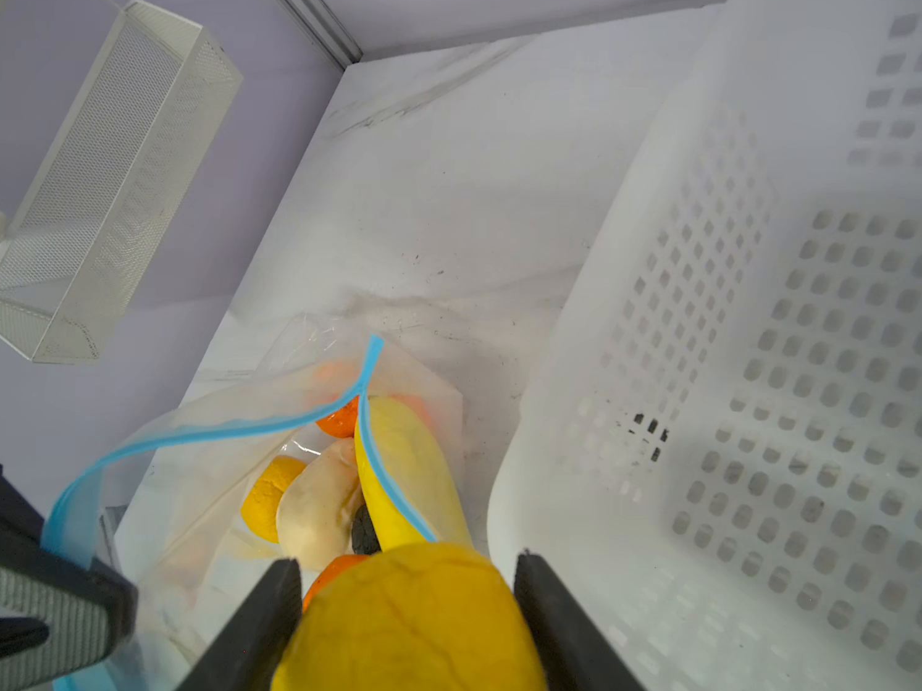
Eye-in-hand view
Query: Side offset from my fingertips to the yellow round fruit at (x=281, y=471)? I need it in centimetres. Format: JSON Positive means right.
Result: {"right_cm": -9.4}
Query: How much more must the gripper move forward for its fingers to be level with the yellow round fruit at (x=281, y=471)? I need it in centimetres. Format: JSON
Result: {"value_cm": 19.1}
